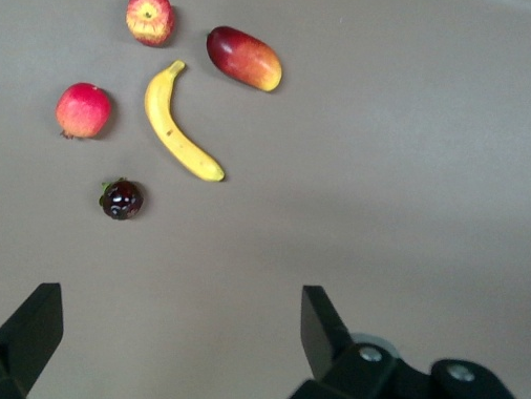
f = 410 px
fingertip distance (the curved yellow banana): 0.441 m.
